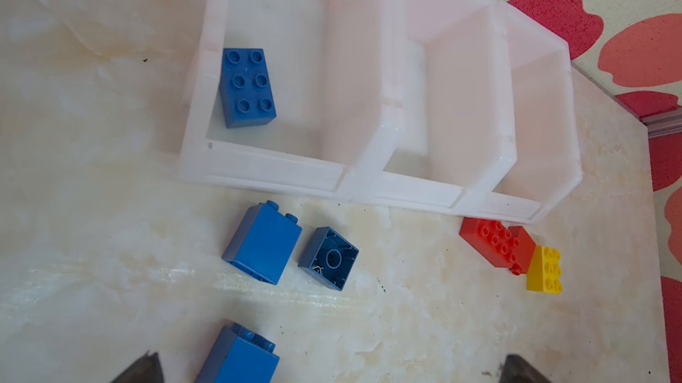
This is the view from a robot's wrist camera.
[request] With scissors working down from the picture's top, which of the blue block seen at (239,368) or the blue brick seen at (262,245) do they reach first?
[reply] the blue brick
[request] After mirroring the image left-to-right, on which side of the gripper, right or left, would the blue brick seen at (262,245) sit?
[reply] right
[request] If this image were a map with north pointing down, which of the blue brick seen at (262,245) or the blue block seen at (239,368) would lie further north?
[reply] the blue block
